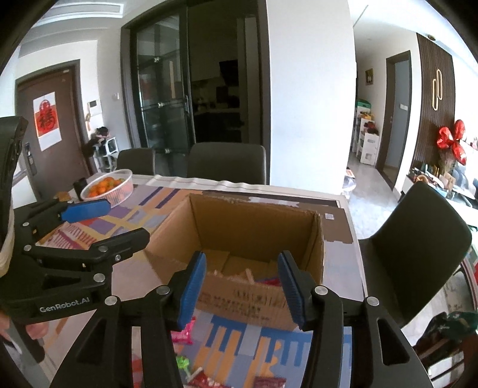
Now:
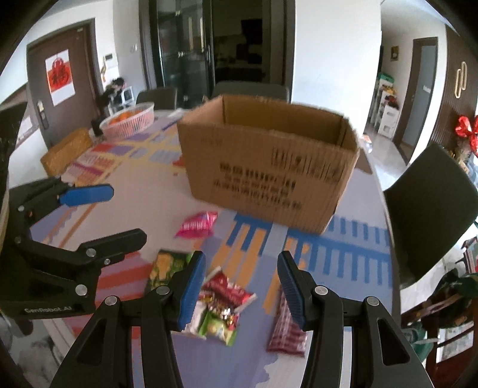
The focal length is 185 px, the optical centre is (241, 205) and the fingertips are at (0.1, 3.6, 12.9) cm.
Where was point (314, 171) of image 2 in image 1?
[275, 304]
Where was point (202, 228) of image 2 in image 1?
[182, 338]
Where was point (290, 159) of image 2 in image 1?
[252, 296]
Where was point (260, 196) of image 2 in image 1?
[231, 310]
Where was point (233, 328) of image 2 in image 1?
out of view
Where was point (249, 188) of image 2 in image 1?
[220, 305]
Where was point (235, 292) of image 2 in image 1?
out of view
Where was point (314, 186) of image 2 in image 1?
[278, 311]
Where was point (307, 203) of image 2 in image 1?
[275, 318]
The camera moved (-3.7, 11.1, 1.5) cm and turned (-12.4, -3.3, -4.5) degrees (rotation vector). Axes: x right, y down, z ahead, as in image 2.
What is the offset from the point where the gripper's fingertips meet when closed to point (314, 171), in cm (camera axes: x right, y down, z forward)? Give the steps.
In image 1: (275, 304)
Lens distortion: too large to triangulate
Estimated depth ≈ 19.1 cm
Right of the camera ≈ 8.0 cm
Down from the camera ≈ -3.8 cm
From the fingertips = (right, down, depth) - fingertips = (8.0, -3.8, 19.1) - (0.1, 3.6, 12.9) = (7.9, -7.4, 6.2) cm
Between the fingers? no
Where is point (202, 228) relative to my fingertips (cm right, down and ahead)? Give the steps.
In image 1: (182, 338)
Lens distortion: too large to triangulate
Estimated depth ≈ 24.1 cm
Right of the camera ≈ -5.3 cm
Down from the camera ≈ 3.0 cm
From the fingertips = (right, down, depth) - fingertips = (-5.3, 3.0, 24.1) - (0.1, 3.6, 12.9) = (-5.4, -0.6, 11.2) cm
Between the fingers? no
